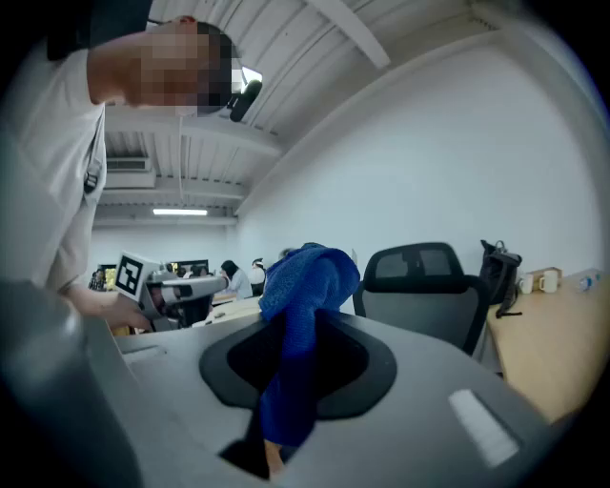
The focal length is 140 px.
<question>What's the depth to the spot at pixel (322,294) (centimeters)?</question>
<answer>10.2cm</answer>
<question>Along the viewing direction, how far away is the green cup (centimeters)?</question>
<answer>green cup not found</answer>
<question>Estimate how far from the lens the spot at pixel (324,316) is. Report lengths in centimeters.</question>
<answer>9.0cm</answer>
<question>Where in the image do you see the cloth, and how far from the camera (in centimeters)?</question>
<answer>(300,315), 9.4cm</answer>
